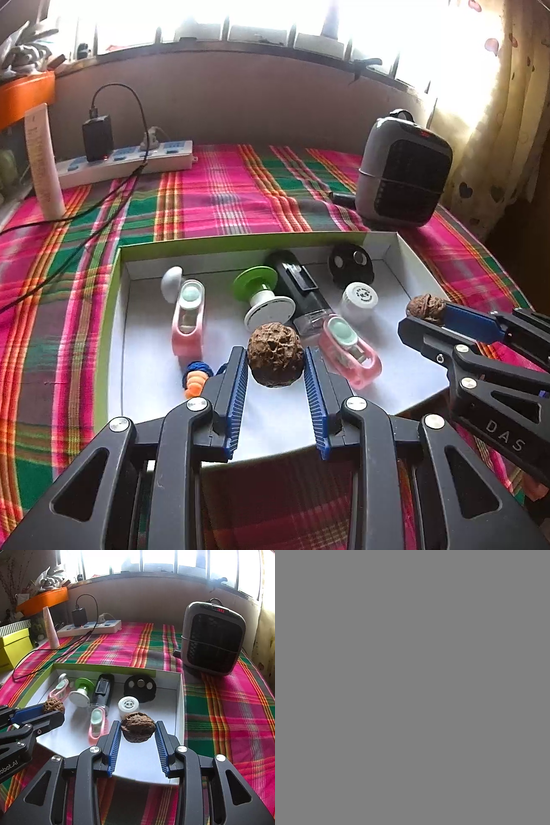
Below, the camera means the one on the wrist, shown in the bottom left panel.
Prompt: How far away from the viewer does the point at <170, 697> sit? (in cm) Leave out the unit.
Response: 19.3

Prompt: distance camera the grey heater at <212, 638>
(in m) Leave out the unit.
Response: 0.184

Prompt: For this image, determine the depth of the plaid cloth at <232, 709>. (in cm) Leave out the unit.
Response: 17.3

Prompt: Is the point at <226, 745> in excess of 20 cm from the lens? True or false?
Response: false

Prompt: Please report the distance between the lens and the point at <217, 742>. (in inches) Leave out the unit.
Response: 5.4

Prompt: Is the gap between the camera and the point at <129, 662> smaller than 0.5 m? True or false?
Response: true

